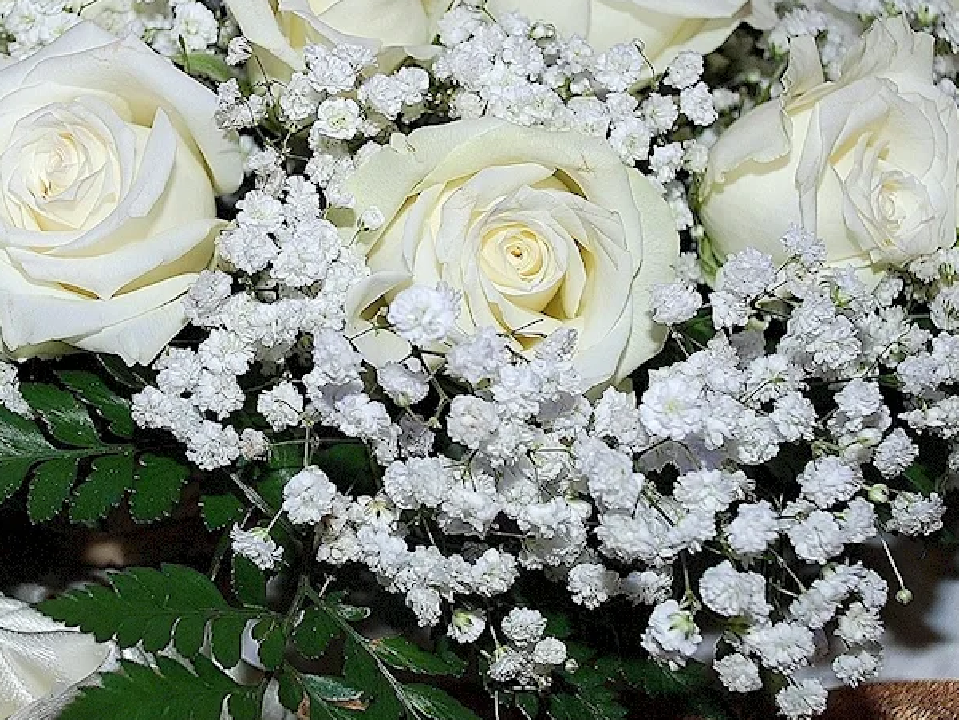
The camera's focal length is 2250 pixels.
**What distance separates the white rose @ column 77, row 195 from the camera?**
The depth is 0.452 meters.

